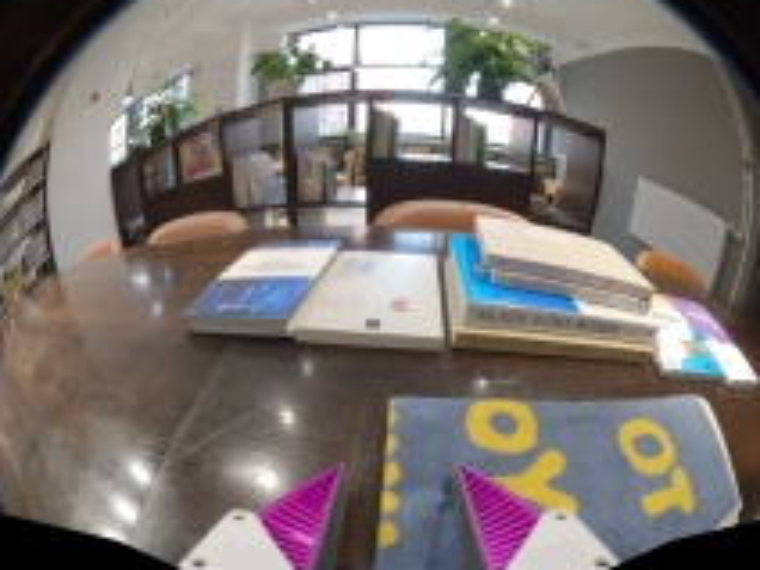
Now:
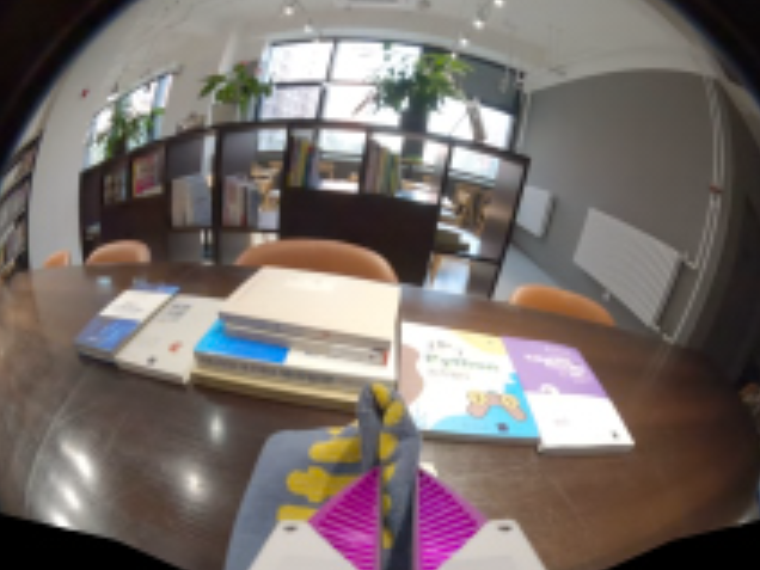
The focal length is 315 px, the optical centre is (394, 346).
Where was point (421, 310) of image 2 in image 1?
hidden
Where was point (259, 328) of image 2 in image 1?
[540, 274]
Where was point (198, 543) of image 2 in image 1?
hidden
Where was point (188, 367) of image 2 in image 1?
[439, 327]
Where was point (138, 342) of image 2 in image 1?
[323, 303]
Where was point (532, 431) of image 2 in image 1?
[721, 371]
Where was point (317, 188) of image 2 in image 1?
[404, 159]
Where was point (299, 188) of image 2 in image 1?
[386, 159]
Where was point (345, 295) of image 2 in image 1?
[586, 247]
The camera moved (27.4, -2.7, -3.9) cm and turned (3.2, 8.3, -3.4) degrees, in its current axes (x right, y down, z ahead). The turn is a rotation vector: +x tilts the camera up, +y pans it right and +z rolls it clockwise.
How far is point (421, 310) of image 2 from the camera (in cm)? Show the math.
Same point in image 1: hidden, so can't triangulate
Depth by eye: about 61.9 cm
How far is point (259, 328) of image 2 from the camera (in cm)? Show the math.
Same point in image 1: (540, 274)
Lens distortion: too large to triangulate
Depth by eye: about 35.7 cm
